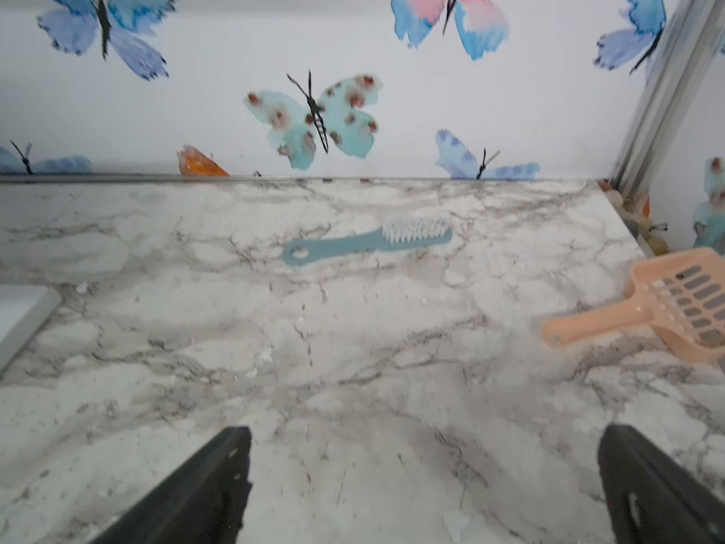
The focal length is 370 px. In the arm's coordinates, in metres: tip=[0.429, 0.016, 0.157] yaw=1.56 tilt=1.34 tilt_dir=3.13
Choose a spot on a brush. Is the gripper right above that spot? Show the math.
Brush: pixel (367, 243)
Spot straight below the gripper: below the picture
Offset right in the picture ≈ -0.049 m
Offset up in the picture ≈ 0.236 m
Picture right, in the arm's axes = (cos(yaw), sin(yaw)) = (cos(1.56), sin(1.56)) = (0.011, 1.000)
Picture up, in the arm's axes = (-sin(yaw), cos(yaw)) = (-1.000, 0.011)
Move = offset right * picture right + offset up * picture up = -0.049 * (0.011, 1.000) + 0.236 * (-1.000, 0.011) = (-0.237, -0.046) m
Goal = tip + move = (0.429, 0.016) + (-0.237, -0.046) = (0.192, -0.030) m
Length of the move = sqrt((-0.237)^2 + (-0.046)^2) = 0.241 m
Lined up (within 0.02 m)? 0.241 >= 0.02, so no
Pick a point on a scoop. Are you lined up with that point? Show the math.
Scoop: pixel (700, 307)
Spot straight below the gripper: below the picture
Offset right in the picture ≈ 0.242 m
Offset up in the picture ≈ 0.174 m
Picture right, in the arm's axes = (cos(yaw), sin(yaw)) = (cos(1.56), sin(1.56)) = (0.011, 1.000)
Picture up, in the arm's axes = (-sin(yaw), cos(yaw)) = (-1.000, 0.011)
Move = offset right * picture right + offset up * picture up = 0.242 * (0.011, 1.000) + 0.174 * (-1.000, 0.011) = (-0.171, 0.244) m
Goal = tip + move = (0.429, 0.016) + (-0.171, 0.244) = (0.258, 0.260) m
Length of the move = sqrt((-0.171)^2 + 0.244^2) = 0.298 m
Lined up (within 0.02 m)? 0.298 >= 0.02, so no
